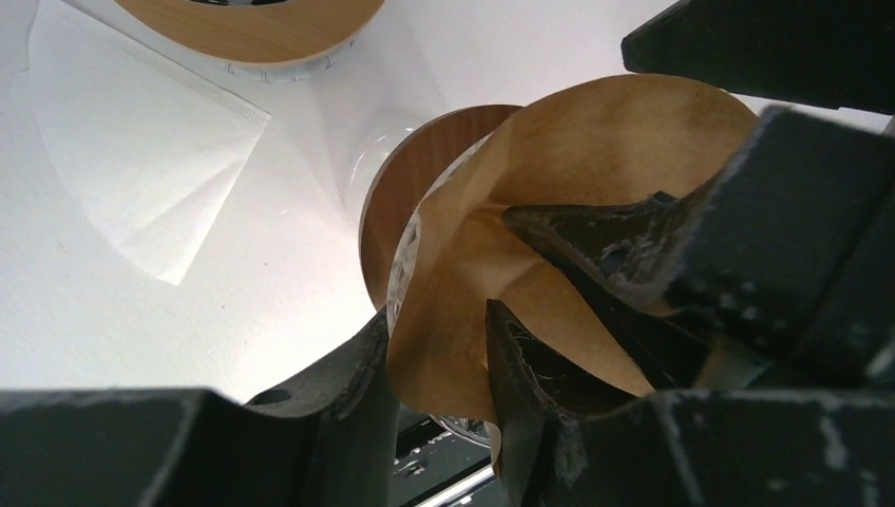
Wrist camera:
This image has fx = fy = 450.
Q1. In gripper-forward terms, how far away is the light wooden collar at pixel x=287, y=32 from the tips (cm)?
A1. Estimated 8.8 centimetres.

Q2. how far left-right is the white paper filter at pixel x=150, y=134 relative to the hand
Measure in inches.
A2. Something like 6.5 inches left.

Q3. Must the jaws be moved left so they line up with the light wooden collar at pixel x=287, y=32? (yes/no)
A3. yes

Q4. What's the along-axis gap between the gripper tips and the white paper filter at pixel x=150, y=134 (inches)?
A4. Roughly 5.2 inches.

